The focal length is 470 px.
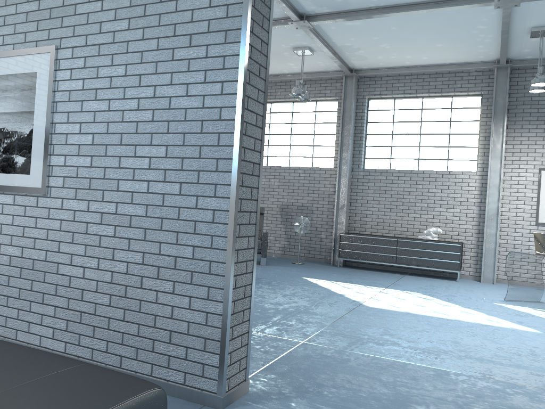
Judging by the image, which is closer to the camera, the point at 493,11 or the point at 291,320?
the point at 291,320

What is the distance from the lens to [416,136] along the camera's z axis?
9.47 metres

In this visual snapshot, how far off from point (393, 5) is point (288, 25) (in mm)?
1573

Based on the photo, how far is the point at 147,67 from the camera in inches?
113

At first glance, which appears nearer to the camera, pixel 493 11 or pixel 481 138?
pixel 493 11

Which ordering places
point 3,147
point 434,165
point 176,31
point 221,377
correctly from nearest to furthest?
point 221,377, point 176,31, point 3,147, point 434,165

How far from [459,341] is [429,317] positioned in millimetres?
965

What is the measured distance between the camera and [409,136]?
9519mm

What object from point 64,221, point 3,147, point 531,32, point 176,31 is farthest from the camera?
point 531,32

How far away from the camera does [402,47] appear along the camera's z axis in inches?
321

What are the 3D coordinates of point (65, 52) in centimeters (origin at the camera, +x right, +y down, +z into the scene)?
(-139, -102, 317)

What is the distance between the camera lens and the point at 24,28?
11.0ft

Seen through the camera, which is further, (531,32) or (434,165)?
(434,165)

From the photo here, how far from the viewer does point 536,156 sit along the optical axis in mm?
8396

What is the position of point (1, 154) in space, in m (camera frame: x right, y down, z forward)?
(-1.94, -0.36, 3.38)

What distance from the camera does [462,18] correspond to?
268 inches

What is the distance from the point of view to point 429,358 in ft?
12.4

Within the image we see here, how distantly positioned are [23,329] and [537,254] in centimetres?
611

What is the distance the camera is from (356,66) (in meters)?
9.37

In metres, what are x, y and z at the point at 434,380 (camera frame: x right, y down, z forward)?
(1.12, 1.22, 3.26)

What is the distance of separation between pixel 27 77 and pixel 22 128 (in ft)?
1.16

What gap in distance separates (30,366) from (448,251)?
766 cm

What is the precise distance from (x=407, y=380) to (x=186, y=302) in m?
1.64
